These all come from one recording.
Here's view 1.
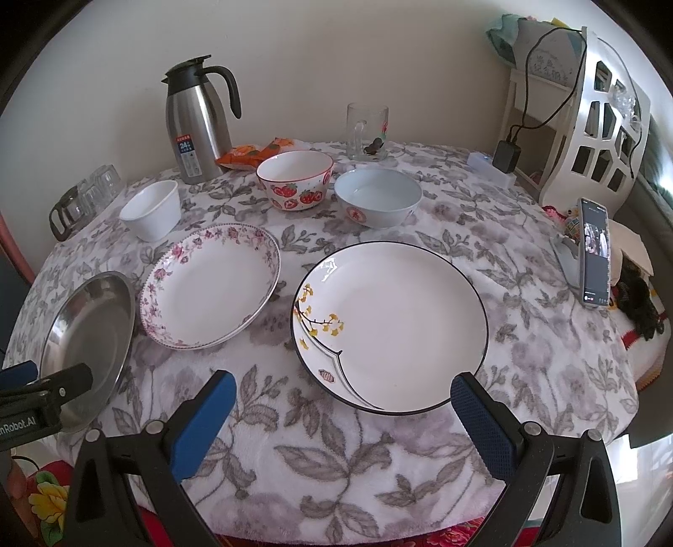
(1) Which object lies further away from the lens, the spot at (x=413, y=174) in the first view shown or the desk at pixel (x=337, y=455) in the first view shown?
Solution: the spot at (x=413, y=174) in the first view shown
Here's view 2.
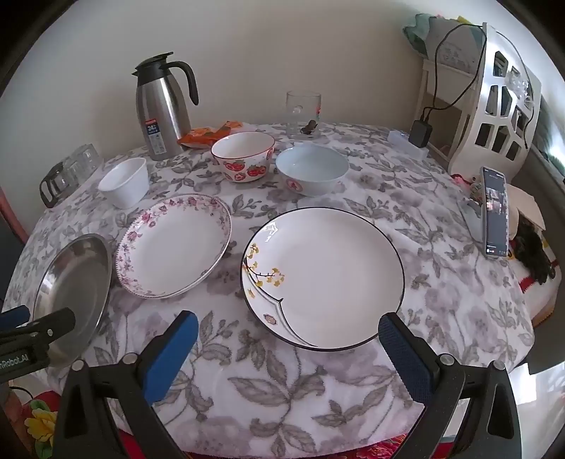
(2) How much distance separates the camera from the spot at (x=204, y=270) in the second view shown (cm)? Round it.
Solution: 25 cm
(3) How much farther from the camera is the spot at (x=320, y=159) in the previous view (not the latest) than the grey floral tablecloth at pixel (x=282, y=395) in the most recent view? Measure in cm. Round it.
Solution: 19 cm
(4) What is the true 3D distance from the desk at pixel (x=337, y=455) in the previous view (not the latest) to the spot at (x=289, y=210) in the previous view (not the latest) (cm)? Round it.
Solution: 32 cm
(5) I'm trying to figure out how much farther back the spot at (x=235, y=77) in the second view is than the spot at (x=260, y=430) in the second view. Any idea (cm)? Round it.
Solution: 31 cm
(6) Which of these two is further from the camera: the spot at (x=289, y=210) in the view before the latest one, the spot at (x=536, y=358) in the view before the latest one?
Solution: the spot at (x=289, y=210) in the view before the latest one
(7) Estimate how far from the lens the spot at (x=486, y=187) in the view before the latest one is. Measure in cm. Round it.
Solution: 43 cm
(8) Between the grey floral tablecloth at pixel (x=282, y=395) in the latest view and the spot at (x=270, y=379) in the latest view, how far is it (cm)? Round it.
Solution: 2 cm
